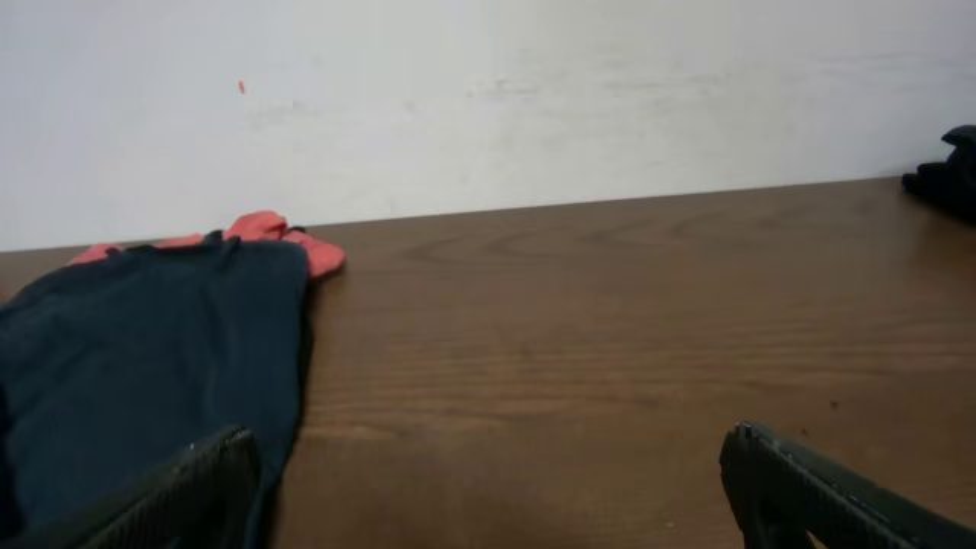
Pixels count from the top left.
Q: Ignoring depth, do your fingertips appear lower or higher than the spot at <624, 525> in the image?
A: higher
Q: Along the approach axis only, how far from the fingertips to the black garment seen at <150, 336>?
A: 0.243 meters
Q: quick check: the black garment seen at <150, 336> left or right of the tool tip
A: left
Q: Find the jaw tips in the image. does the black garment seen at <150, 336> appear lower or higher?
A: higher
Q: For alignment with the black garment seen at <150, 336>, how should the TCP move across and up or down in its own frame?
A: left by 0.260 meters, then down by 0.134 meters
